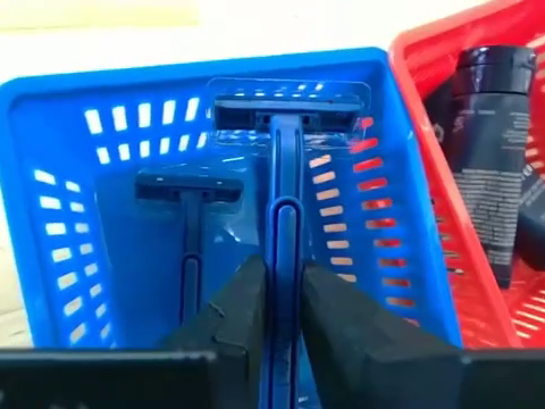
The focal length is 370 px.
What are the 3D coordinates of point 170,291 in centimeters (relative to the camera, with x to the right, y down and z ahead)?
(-4.4, 3.7, 15.4)

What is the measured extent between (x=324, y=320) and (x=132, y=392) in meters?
0.050

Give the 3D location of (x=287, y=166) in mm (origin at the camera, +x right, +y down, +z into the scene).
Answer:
(4, -11, 111)

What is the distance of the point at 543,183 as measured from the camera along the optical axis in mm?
184

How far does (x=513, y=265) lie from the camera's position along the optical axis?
0.201 m

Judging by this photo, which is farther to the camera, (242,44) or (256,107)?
(242,44)

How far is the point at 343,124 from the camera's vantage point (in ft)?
0.397

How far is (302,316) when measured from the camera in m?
0.097

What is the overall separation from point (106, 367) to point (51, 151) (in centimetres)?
10.5

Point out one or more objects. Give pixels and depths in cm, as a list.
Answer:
- blue tray (51, 194): 11.6 cm
- blue-handled razor (286, 170): 11.0 cm

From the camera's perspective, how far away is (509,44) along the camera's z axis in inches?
6.30

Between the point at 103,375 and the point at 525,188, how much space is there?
0.204 meters

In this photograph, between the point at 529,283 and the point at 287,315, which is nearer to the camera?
the point at 287,315

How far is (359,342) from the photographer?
62 mm

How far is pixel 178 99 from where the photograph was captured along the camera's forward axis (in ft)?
0.395

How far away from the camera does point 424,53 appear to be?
149 mm

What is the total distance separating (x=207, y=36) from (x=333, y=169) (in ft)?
0.286
